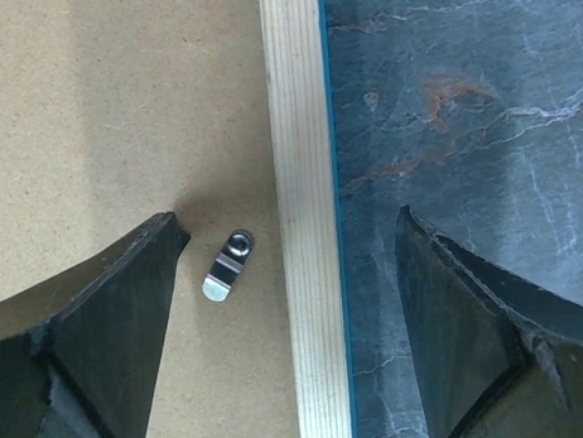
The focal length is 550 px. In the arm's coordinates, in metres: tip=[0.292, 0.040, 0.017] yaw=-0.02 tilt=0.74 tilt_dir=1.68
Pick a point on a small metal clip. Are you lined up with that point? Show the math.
Small metal clip: pixel (232, 258)
Spot straight below the gripper: (285, 223)
Error right in the image: about -0.015 m
Error up in the image: about -0.011 m
Image right, in the arm's axes = (cos(yaw), sin(yaw)) = (cos(-0.02), sin(-0.02)) = (1.000, -0.020)
Image up, in the arm's axes = (-sin(yaw), cos(yaw)) = (0.020, 1.000)
Move = error right * image right + error up * image up = -0.015 * (1.000, -0.020) + (-0.011) * (0.020, 1.000) = (-0.015, -0.011) m
New position = tip + move = (0.292, 0.040) + (-0.015, -0.011) = (0.277, 0.029) m
Length of the move = sqrt((-0.015)^2 + (-0.011)^2) = 0.019 m
Lined up (within 0.02 m)? 0.019 < 0.02, so yes
